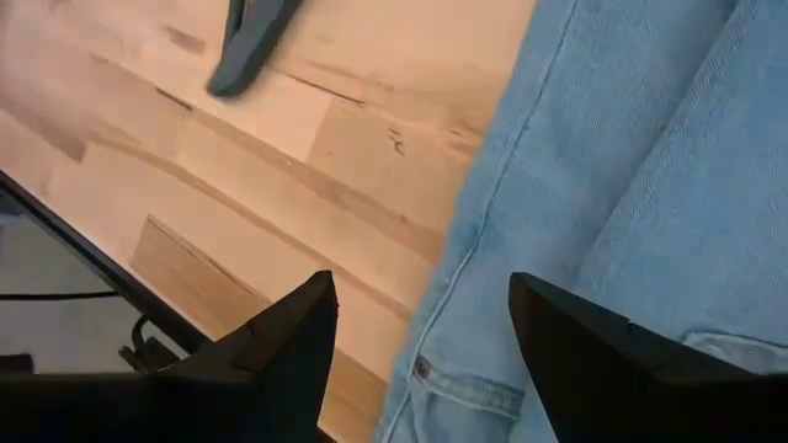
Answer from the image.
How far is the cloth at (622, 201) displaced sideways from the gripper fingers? right by 8.8 cm
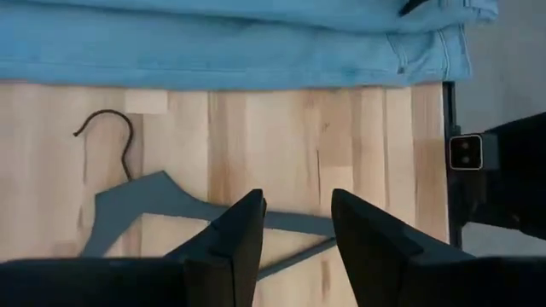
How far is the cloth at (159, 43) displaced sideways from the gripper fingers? left by 13.8 cm
